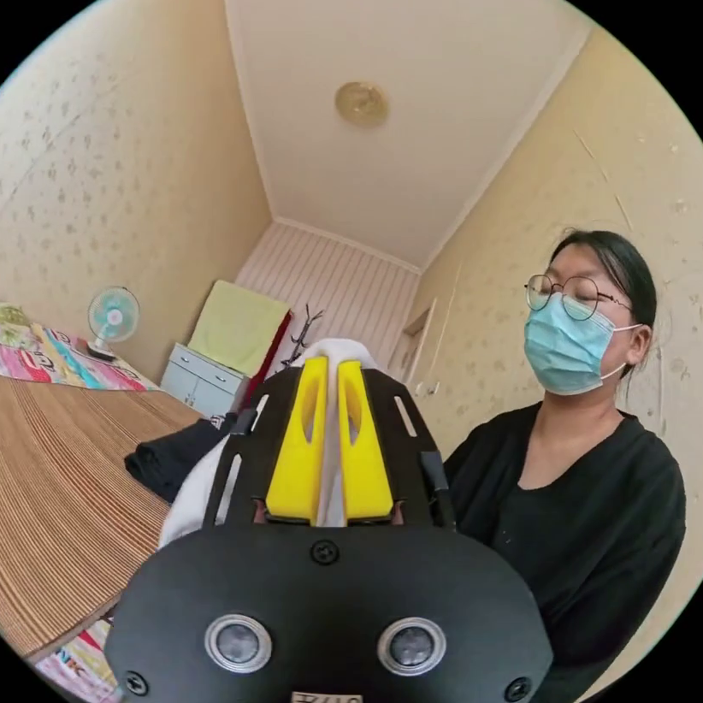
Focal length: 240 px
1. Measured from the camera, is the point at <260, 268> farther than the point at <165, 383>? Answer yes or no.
Yes
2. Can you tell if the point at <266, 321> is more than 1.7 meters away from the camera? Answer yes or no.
Yes
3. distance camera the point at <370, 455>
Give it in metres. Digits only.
0.08
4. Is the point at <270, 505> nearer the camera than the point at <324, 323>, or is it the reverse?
point at <270, 505>
